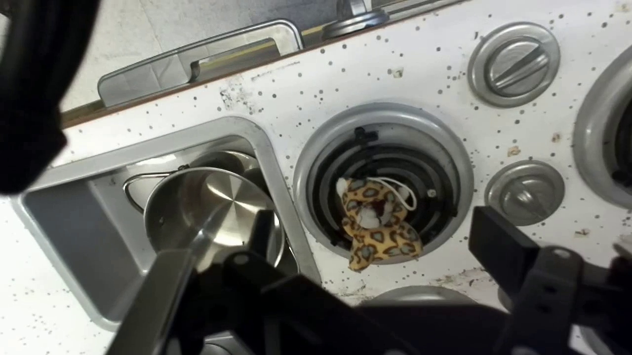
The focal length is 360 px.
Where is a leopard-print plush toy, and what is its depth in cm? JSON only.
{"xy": [385, 237], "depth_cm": 24.4}
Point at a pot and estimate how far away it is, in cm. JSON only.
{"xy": [205, 201], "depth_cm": 37.0}
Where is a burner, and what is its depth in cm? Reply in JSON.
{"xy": [382, 139], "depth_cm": 25.2}
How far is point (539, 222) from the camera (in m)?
0.277
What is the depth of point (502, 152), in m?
0.256
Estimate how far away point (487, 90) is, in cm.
23.5
